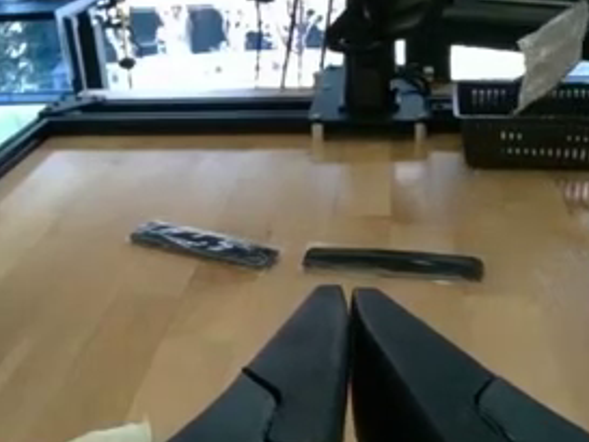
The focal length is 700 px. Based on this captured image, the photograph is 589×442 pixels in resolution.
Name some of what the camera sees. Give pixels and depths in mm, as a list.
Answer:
- tray (546,126): 610 mm

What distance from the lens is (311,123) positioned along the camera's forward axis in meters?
0.728

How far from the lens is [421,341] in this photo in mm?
85

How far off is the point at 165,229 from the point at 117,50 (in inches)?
92.86

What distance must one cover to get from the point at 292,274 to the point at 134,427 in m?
0.172

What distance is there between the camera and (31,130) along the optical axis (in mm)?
756

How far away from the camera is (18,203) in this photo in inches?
24.65

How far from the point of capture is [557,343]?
0.415 meters

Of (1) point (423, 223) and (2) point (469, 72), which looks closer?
(1) point (423, 223)

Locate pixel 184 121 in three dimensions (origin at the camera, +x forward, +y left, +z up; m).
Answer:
(0.766, 0.122, 0.110)

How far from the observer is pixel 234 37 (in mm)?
3132

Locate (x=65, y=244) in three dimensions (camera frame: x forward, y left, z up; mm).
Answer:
(554, 183, -19)

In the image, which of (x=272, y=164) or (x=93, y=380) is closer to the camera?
(x=93, y=380)

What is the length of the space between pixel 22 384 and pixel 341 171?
0.352 metres

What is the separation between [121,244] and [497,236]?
0.952 feet

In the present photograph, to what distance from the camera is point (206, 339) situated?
0.435m

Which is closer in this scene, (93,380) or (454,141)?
(93,380)

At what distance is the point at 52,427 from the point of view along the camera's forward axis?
0.371 m
